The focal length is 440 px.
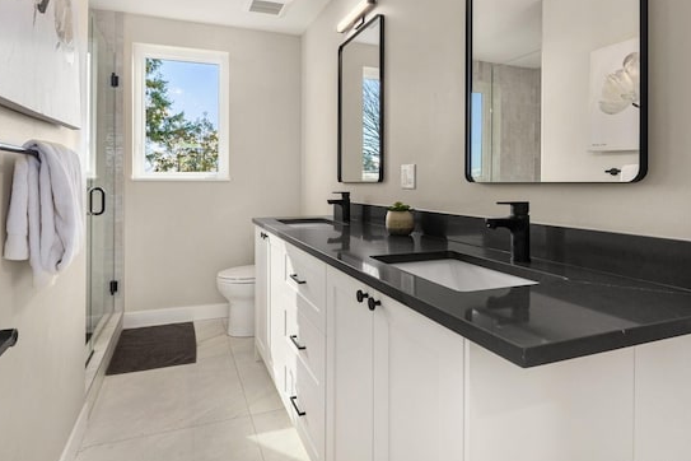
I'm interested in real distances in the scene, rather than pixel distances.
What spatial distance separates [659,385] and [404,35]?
1.79 metres

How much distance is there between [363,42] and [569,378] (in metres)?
2.16

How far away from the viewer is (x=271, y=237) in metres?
2.22

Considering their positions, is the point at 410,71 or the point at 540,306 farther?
the point at 410,71

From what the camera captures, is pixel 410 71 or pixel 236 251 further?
pixel 236 251

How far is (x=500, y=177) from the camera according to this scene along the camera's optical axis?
152 cm

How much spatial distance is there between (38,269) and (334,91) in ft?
7.41

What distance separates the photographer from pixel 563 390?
2.79 feet

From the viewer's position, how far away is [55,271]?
3.81ft

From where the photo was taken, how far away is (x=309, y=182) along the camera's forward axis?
3534mm

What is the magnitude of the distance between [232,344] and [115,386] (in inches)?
31.8

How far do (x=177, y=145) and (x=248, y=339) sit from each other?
161 centimetres

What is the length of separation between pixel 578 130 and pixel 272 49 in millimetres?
2927

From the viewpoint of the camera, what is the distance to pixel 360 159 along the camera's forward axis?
2571mm

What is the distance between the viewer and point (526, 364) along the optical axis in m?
0.62

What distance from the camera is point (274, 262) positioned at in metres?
2.17

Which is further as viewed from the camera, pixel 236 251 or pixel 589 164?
pixel 236 251

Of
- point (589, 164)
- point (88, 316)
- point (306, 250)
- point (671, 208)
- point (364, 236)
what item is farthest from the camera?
point (88, 316)

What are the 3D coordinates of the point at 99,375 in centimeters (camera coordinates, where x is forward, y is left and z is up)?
(234, 134, -79)

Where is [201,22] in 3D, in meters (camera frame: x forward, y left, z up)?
(3.32, 1.12, 1.62)

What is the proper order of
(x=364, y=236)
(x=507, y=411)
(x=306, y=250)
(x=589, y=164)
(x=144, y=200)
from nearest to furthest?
1. (x=507, y=411)
2. (x=589, y=164)
3. (x=306, y=250)
4. (x=364, y=236)
5. (x=144, y=200)

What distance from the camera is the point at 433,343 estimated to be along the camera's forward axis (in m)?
0.86

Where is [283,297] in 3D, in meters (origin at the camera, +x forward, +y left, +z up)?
(2.02, 0.29, -0.31)
